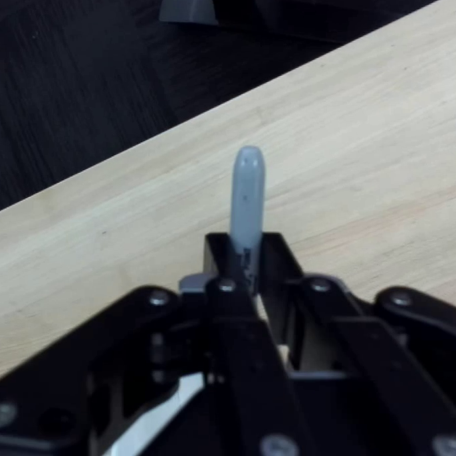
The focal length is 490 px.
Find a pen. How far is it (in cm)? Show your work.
Position in the image: (248, 190)
Edge pixels: (231, 217), (263, 219)
Apparent size = √((263 − 231)² + (219 − 217)²) = 32 px
True size ≈ 1.1 cm
Distance from the camera = focal length × true size / apparent size = 490 × 1.1 / 32 = 16.8 cm
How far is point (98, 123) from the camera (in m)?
1.239
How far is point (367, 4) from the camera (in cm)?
111.5
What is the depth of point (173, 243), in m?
0.310
